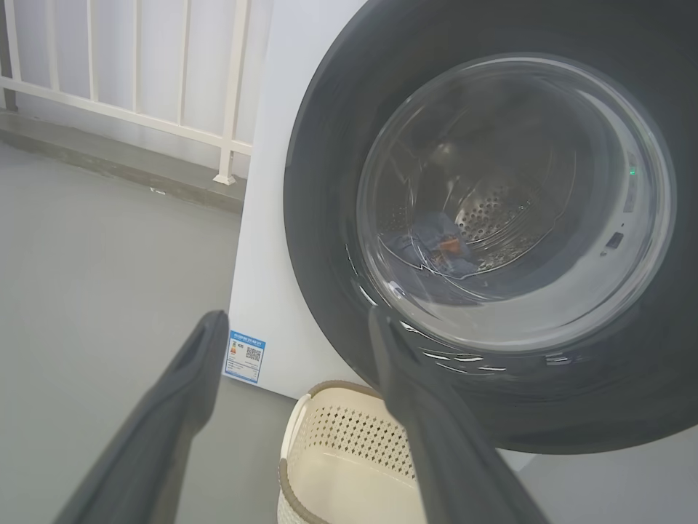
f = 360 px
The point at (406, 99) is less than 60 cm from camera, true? yes
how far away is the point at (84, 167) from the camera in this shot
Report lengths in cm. 111.4 cm
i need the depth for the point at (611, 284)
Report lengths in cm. 46.1 cm
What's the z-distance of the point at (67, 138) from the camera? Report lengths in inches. 44.8 in
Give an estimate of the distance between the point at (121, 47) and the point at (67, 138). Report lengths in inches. 15.5 in
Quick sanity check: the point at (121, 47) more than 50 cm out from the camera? yes
